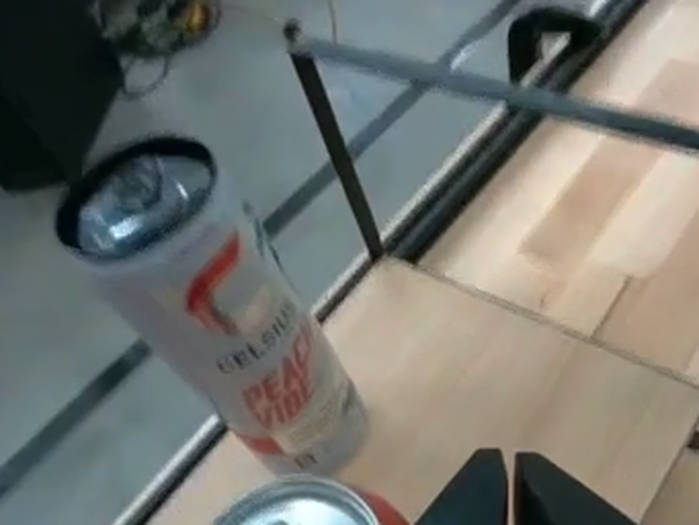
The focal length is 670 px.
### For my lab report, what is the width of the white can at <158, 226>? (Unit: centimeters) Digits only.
5.1

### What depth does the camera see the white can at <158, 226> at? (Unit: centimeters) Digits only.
19.7

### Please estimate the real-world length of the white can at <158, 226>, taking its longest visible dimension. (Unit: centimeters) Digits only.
15.8

